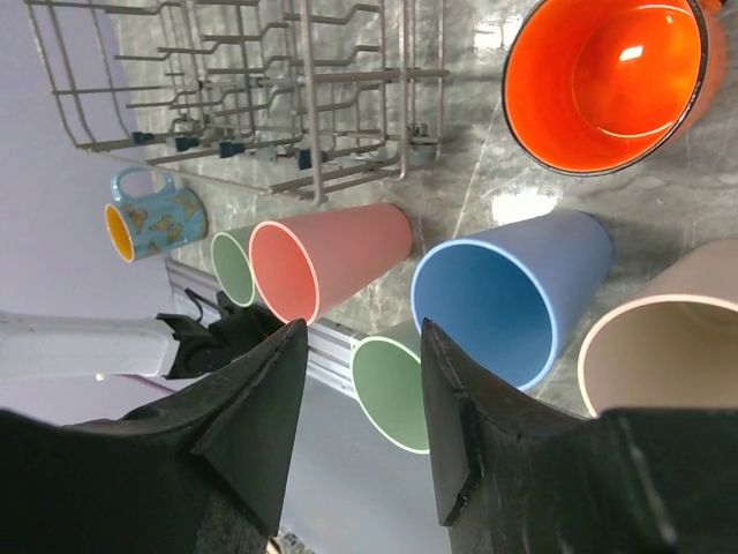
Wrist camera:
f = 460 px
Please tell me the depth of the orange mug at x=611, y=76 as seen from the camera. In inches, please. 10.4 in.
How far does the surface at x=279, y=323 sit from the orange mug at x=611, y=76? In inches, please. My estimate is 19.5 in.
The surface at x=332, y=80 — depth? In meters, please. Maybe 0.228 m.
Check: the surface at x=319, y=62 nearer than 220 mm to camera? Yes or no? no
